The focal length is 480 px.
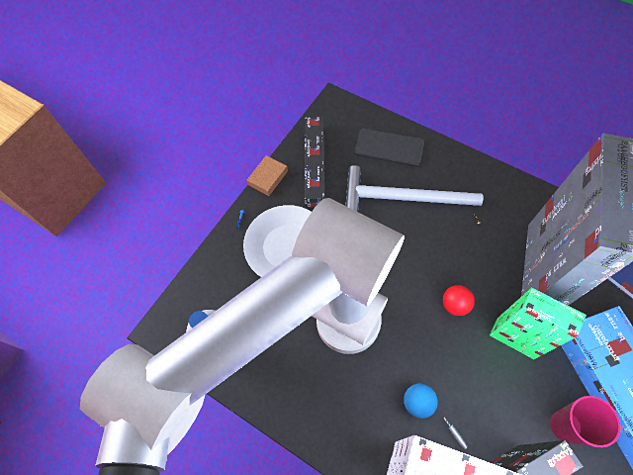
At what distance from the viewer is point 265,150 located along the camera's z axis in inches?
85.43

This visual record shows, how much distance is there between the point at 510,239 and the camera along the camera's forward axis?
981 millimetres

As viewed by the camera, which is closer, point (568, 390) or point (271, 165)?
point (568, 390)

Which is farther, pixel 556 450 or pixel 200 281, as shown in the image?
pixel 200 281

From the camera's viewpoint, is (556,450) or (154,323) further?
(154,323)

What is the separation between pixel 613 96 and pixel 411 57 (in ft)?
3.11

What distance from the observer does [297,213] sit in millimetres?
1004

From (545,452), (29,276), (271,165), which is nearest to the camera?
(545,452)

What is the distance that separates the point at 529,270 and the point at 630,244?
280 millimetres

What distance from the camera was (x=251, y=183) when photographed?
1037 millimetres

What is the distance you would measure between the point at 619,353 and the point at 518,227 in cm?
29.5

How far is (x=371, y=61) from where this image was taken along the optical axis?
2.38 meters

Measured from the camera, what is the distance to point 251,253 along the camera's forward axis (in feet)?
3.18

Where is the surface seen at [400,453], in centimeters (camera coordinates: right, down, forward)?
(12.4, 32.1, 71.7)

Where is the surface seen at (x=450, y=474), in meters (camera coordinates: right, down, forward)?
(0.170, 0.300, 0.612)

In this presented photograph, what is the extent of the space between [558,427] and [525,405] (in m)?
0.06

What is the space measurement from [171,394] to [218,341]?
0.241 feet

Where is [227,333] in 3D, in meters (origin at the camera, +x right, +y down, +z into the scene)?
(-0.096, 0.104, 0.521)

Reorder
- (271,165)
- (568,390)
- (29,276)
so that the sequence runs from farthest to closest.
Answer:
(29,276) → (271,165) → (568,390)

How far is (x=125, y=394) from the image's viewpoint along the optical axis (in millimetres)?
511

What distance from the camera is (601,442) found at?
0.74m

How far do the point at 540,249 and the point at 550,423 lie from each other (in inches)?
11.84

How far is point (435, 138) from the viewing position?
1094mm
